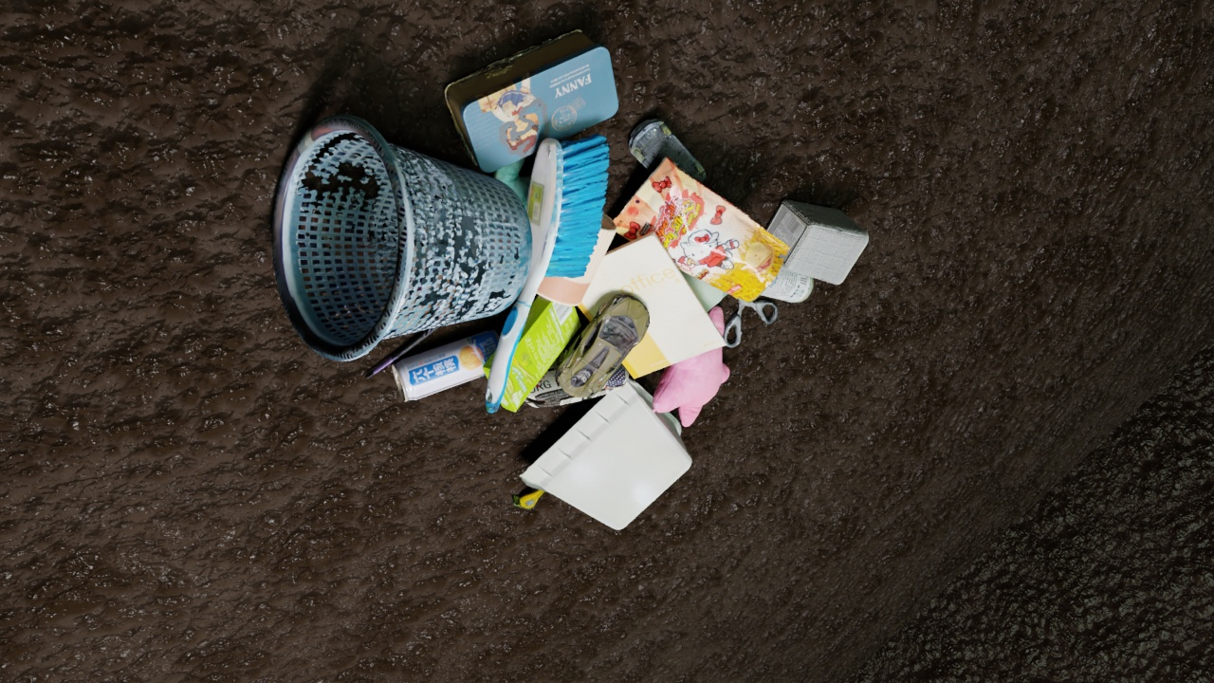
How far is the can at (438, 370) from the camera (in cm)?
108.8
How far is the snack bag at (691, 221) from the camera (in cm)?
108.9
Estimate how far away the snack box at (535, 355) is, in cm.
110.6
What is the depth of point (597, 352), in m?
1.119
